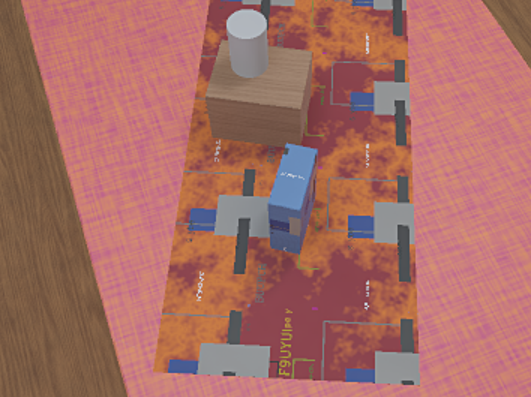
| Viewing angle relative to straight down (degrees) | 31° |
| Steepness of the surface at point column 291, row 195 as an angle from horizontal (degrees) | 0° |
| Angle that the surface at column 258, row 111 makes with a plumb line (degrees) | 1° |
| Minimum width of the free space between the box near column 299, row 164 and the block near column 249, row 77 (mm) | 55 millimetres |
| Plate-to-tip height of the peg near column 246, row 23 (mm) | 54 millimetres |
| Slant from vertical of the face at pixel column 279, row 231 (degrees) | 0° |
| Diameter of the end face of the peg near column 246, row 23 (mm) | 38 millimetres |
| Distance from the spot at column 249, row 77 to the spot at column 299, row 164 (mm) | 127 millimetres |
